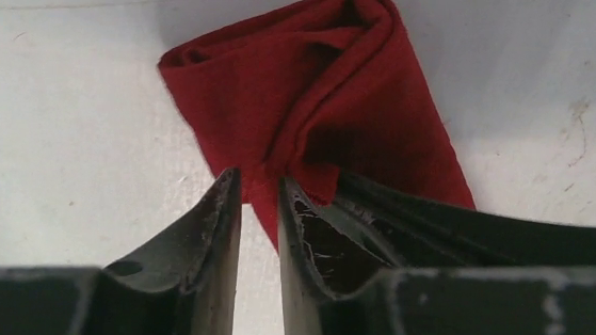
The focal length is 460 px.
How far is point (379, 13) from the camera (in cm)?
14.9
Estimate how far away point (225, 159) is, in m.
0.17
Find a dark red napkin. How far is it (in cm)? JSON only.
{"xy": [298, 88], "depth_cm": 15.5}
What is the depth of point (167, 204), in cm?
20.2
